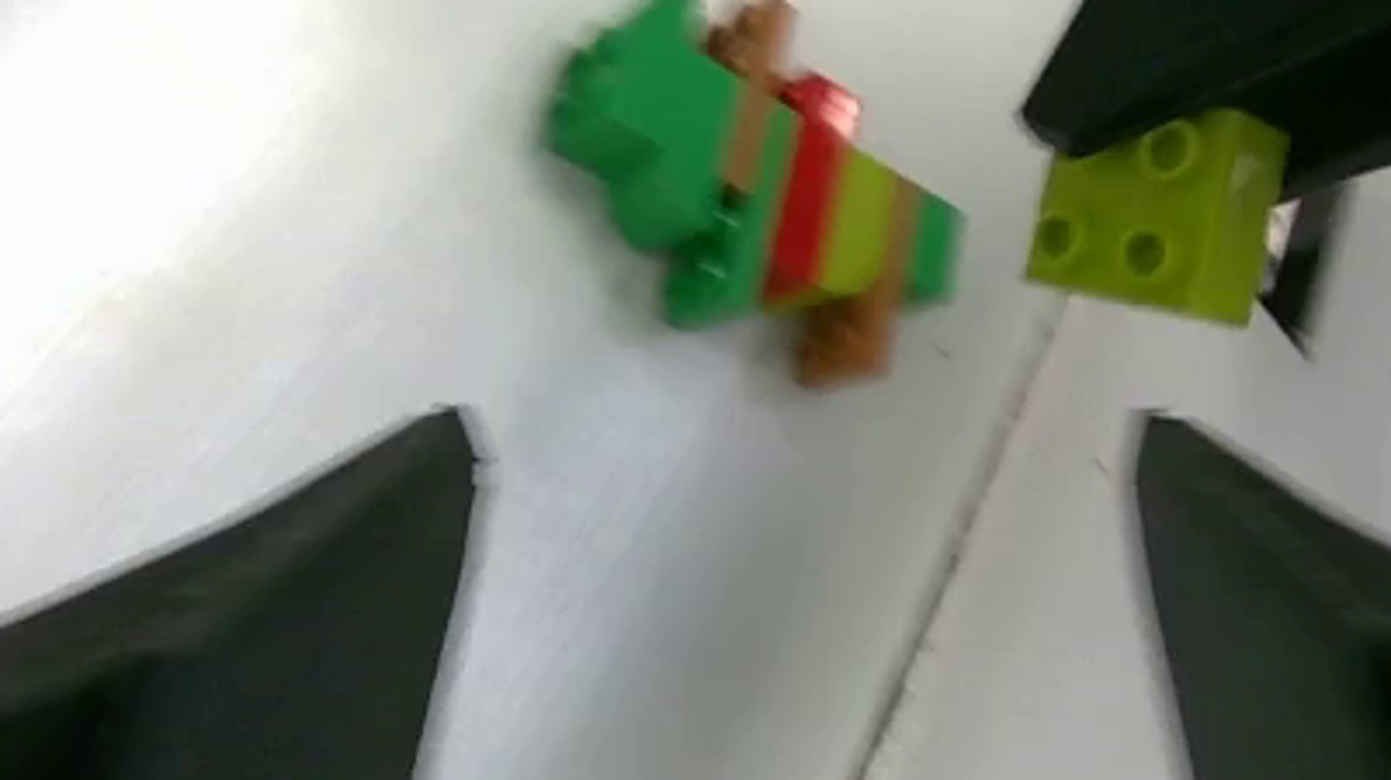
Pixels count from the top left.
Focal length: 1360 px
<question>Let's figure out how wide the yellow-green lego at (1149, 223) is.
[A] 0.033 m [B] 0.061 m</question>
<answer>A</answer>
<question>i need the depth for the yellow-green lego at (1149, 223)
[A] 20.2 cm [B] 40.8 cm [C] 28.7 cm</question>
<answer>A</answer>
